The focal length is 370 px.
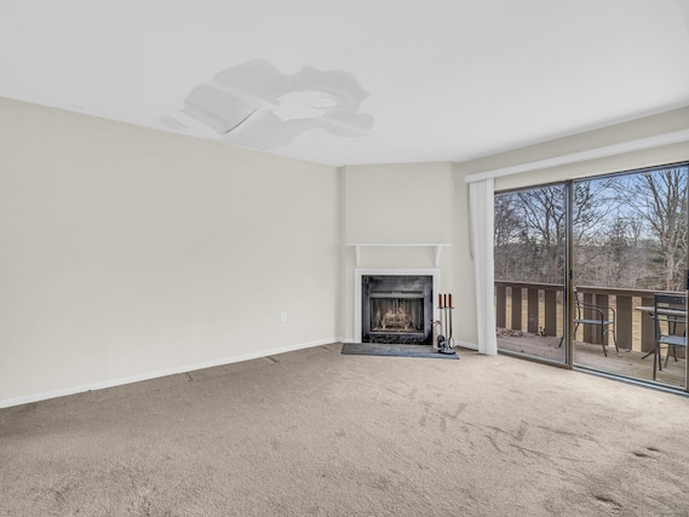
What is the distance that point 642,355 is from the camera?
174 inches

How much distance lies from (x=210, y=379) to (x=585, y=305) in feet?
14.7

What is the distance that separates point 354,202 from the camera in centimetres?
473

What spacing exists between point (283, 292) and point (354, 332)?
1.08m

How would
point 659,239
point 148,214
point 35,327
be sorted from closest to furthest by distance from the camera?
point 35,327, point 148,214, point 659,239

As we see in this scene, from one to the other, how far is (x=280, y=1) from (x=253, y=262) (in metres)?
2.74

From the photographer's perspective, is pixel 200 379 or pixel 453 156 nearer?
pixel 200 379

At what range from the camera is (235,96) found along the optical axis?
8.83 feet

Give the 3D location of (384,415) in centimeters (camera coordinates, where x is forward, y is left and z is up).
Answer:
(263, -28, -112)

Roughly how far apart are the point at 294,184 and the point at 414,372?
2.51 metres

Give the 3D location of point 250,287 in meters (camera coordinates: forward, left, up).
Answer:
(4.03, 1.05, -0.32)

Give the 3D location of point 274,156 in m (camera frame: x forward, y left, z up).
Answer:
(4.22, 0.82, 1.17)

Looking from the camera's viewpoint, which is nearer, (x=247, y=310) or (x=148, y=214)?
(x=148, y=214)

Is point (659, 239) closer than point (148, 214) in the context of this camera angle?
No

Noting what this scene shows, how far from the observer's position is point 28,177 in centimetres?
274

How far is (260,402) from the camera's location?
283cm

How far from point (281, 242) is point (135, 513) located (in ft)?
9.89

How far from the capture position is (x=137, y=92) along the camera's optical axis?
8.57 ft

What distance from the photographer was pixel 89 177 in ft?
9.83

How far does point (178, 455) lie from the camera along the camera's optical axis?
206 cm

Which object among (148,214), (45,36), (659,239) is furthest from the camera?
(659,239)

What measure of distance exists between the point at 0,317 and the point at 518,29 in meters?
3.88

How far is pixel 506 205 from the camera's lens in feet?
15.1
